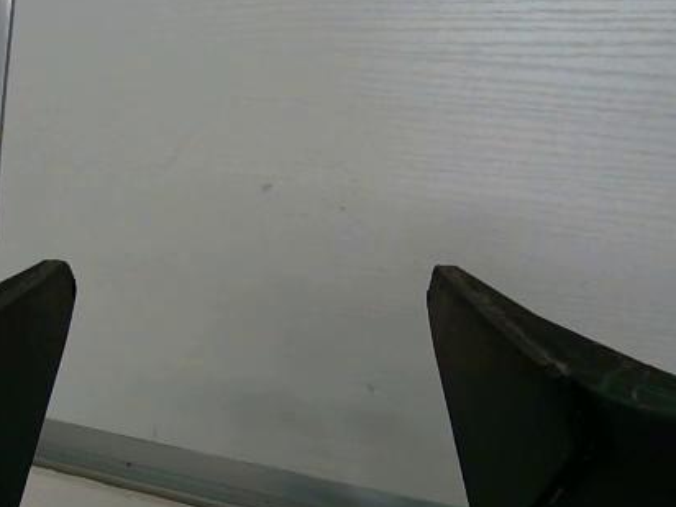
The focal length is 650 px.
Can you tell how far the spot at pixel (486, 443) is from the camera? Answer: 11.5 centimeters
From the camera, how far is the spot at pixel (527, 53)? Answer: 28.0 centimeters
Distance of the spot at pixel (173, 301) relative to the spot at pixel (71, 345)? Answer: 6.5 centimeters
If you measured from the camera, would the spot at pixel (647, 225) or the spot at pixel (71, 345) be closer? Answer: the spot at pixel (647, 225)
Work out how far the spot at pixel (158, 84) is from the camera's viewpoint. Answer: 31.4 centimeters
